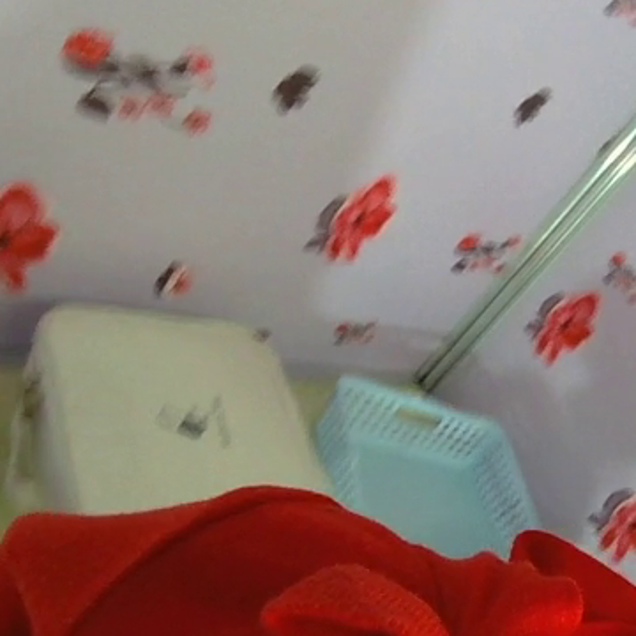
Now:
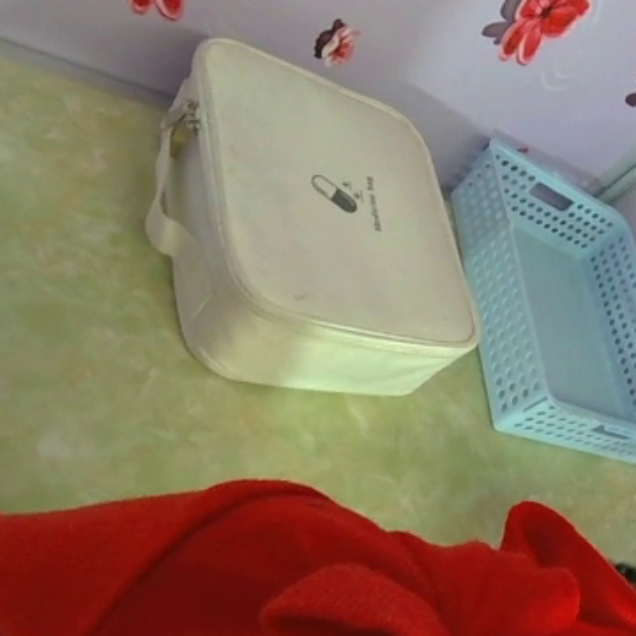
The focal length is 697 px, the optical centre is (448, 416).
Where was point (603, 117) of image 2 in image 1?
[435, 286]
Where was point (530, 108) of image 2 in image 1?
[368, 292]
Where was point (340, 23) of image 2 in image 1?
[176, 263]
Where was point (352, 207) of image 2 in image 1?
[200, 429]
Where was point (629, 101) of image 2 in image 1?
[455, 270]
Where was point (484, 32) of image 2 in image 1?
[307, 246]
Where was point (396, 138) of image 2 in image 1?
[240, 353]
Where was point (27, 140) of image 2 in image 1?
out of view
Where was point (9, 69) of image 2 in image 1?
out of view
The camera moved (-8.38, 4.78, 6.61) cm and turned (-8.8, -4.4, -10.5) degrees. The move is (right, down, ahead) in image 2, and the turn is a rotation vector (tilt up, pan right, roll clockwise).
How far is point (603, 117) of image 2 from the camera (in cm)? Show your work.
Same point in image 1: (435, 286)
Lens distortion: small
With the camera's turn undone = (435, 286) rotated by (8.8, 4.4, 10.5) degrees = (524, 176)
Disparity in x = 524 − 603 = -79 px
Pixels from centre = 524 − 448 = 76 px
Depth = (focal length × move right − pixels from centre × move ahead) / disparity = (697 × (-8.38) − 76 × 6.61) / (-79) = (-5840.86 − 502.36) / (-79) = -6343.22 / (-79) = 80.3 cm
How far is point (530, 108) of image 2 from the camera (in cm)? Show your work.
Same point in image 1: (368, 292)
Lens distortion: small
With the camera's turn undone = (368, 292) rotated by (8.8, 4.4, 10.5) degrees = (454, 171)
Disparity in x = 454 − 530 = -76 px
Pixels from centre = 454 − 448 = 6 px
Depth = (focal length × move right − pixels from centre × move ahead) / disparity = (697 × (-8.38) − 6 × 6.61) / (-76) = (-5840.86 − 39.66) / (-76) = -5880.52 / (-76) = 77.4 cm
